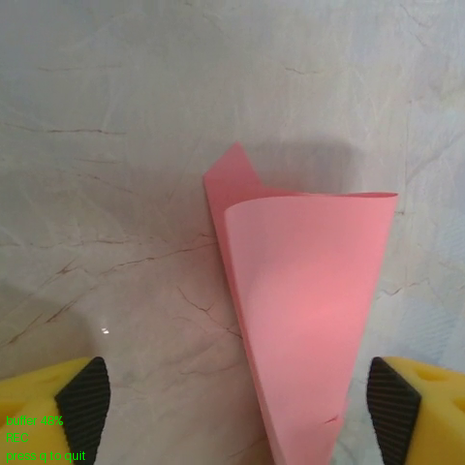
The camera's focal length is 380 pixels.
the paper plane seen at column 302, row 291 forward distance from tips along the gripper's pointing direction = 0.039 m.
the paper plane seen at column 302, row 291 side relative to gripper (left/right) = Right.
